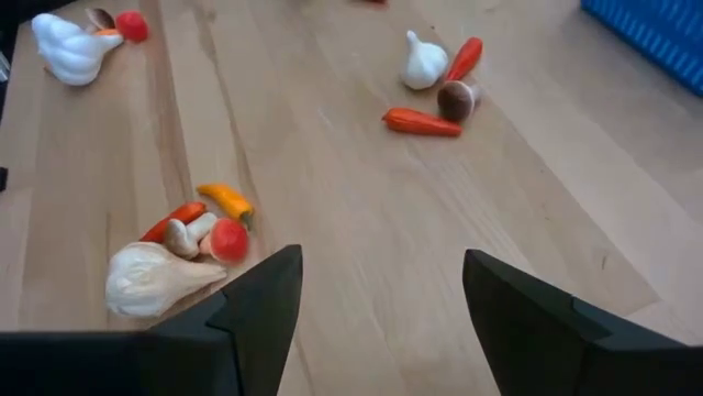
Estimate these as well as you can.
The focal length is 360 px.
In this picture, how far from the camera is pixel (219, 373)? Roughly is fine.
=> 0.05 m.
In this picture, how far from the camera is pixel (113, 224)? Roughly is fine.
=> 0.27 m.
In this picture, how far from the camera is pixel (356, 248)? Roughly is fine.
=> 0.23 m.
In this picture, how far from the camera is pixel (428, 70)? Roughly is fine.
=> 0.26 m.
In this picture, how far from the camera is pixel (597, 339)? Roughly is fine.
=> 0.06 m.
